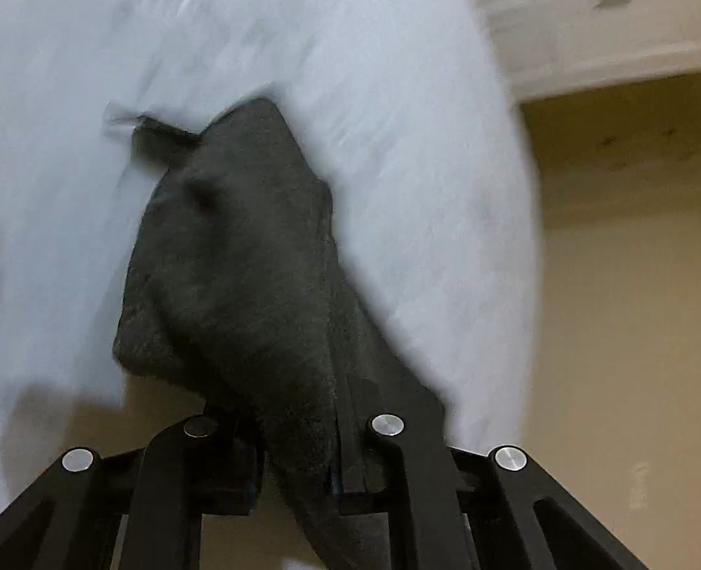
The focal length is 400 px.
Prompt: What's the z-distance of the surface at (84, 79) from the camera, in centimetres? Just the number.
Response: 11.3

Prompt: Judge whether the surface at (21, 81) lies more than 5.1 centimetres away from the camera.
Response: Yep

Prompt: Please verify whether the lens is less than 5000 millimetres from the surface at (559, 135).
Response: Yep

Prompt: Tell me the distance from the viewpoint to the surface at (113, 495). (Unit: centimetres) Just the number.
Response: 6.1

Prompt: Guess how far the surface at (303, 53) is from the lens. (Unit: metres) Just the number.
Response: 0.242

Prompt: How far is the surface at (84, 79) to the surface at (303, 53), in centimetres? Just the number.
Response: 16.8

